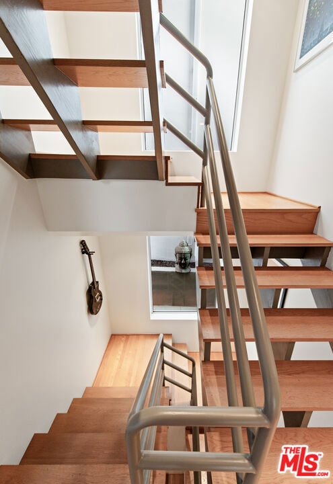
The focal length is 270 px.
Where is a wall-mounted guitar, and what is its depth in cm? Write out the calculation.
Location: (93, 286)
Opposite edges: (85, 240), (96, 313)
Size in the image = sqrt((96 - 85)**2 + (313 - 240)**2) = 74 px
Real size ~ 88.0 cm
Distance from the camera = focal length * real size / size in the image = 270 * 88.0 / 74 = 321.1 cm
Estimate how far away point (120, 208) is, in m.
2.336
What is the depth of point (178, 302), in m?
4.317
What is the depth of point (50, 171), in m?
2.157
